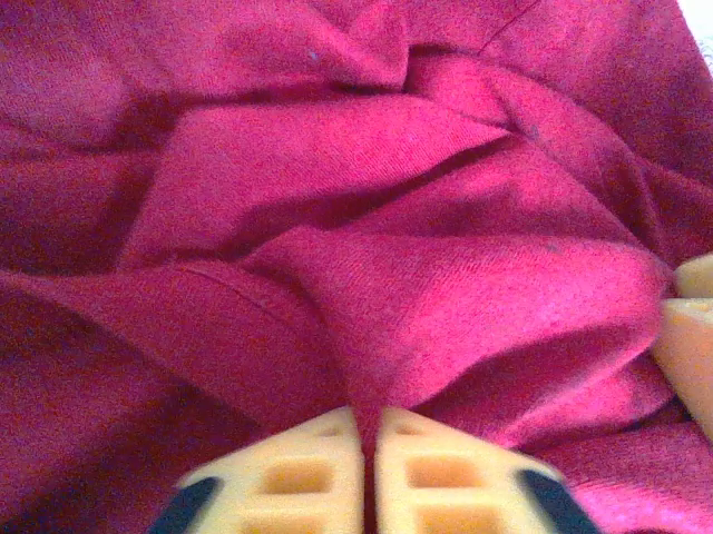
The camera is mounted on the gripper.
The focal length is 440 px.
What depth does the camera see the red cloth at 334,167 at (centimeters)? 11.0 cm.
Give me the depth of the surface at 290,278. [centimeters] 10.3 cm.
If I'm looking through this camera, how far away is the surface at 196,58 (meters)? 0.111 m.
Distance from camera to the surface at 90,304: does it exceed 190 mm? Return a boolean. False
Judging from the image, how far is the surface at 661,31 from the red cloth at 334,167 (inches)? 4.9 in.
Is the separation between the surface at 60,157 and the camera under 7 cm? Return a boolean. False
